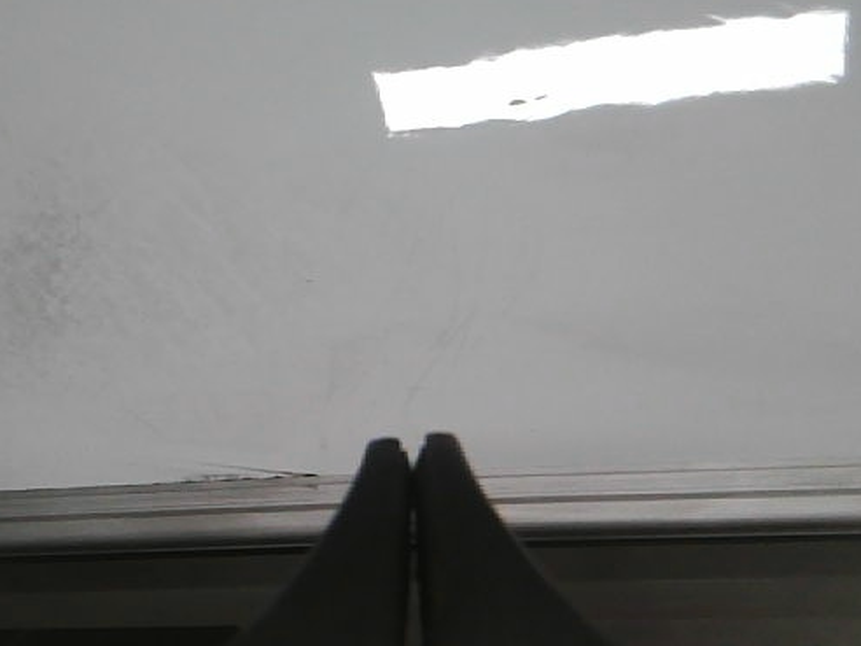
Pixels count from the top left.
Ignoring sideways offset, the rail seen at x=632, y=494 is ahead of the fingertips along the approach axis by 123 mm.
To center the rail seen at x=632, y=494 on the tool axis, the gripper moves 69 mm right and 88 mm down.
